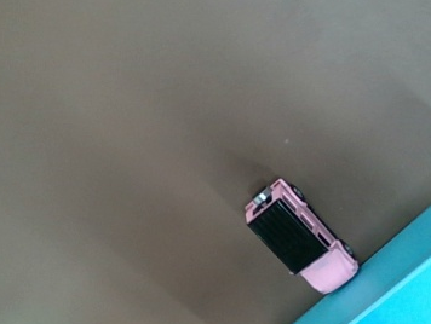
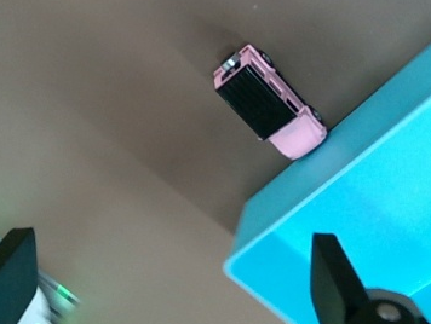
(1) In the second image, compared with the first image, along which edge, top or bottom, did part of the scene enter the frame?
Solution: Bottom.
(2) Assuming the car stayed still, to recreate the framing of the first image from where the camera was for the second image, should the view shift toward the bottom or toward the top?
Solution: Toward the top.
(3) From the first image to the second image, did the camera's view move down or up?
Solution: Down.
